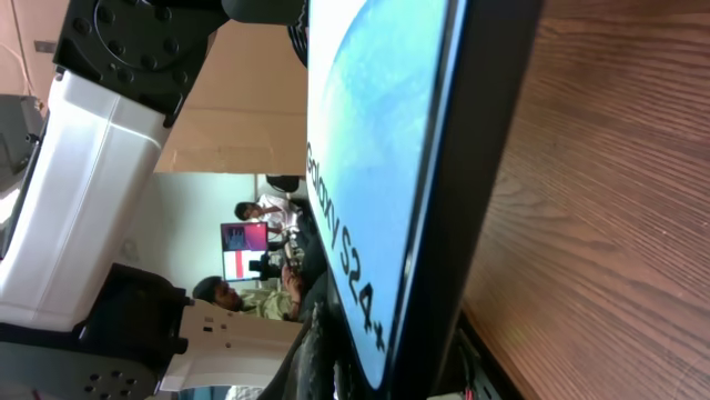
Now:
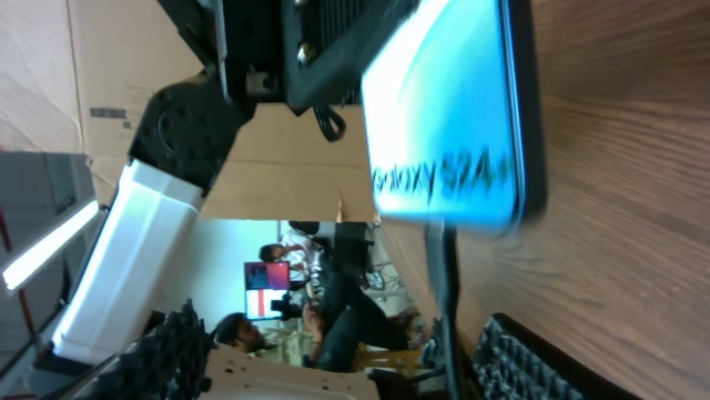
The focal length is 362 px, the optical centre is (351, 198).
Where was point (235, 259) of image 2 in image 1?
[212, 220]
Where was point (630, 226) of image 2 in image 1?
[655, 159]
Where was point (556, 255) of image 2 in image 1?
[563, 197]
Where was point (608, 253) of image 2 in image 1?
[625, 191]
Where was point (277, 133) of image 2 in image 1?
[254, 79]
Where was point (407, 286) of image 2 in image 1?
hidden
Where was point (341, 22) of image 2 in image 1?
out of view
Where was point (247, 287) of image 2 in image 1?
[225, 248]
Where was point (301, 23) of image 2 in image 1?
out of view
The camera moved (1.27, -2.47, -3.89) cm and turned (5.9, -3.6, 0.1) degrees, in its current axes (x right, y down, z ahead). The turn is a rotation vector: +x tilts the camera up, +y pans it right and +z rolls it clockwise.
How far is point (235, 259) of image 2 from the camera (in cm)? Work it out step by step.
Match in image 1: (212, 220)
Lens distortion: small
Without the rotation = (212, 220) rotated by (-5.9, 3.6, -0.1) degrees = (236, 257)
Disparity in y = 257 - 259 = -2 px, too small to triangulate
Depth by eye ≈ 413.9 cm
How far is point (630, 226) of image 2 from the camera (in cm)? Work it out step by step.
Match in image 1: (655, 159)
Lens distortion: small
Without the rotation = (655, 159) rotated by (-5.9, 3.6, -0.1) degrees = (694, 195)
Disparity in x = 694 - 630 = 64 px
Pixels from centre = 694 - 351 = 343 px
Depth = (focal length · move right - pixels from centre · move ahead) / disparity = (362 · 1.27 - 343 · (-3.89)) / 64 = (459.74 - (-1334.27)) / 64 = 1794.01 / 64 = 28.0 cm
